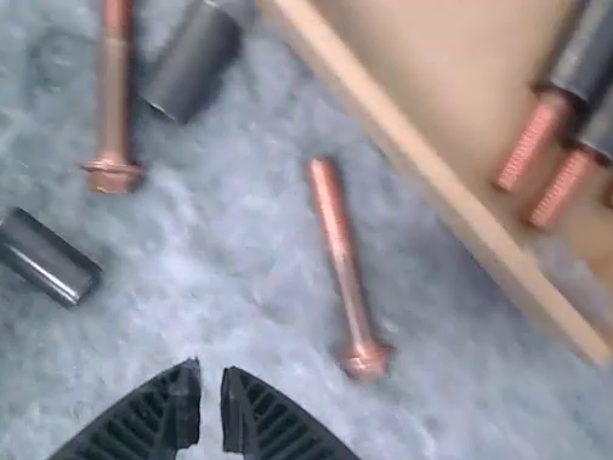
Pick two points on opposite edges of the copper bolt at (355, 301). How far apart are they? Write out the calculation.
Physical size ≈ 7.8 cm
Endpoints: (331, 163), (369, 376)
Size in pixels = √((369 - 331)² + (376 - 163)²) = 216 px
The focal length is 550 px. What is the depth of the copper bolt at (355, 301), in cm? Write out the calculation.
Depth = focal length × physical size / size in pixels = 550 × 7.8 / 216 = 19.9 cm
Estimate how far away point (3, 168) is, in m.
0.20
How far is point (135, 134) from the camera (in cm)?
19.8
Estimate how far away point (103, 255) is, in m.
0.21
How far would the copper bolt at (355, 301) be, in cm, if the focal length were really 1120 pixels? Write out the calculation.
Depth = focal length × physical size / size in pixels = 1120 × 7.8 / 216 = 40.4 cm
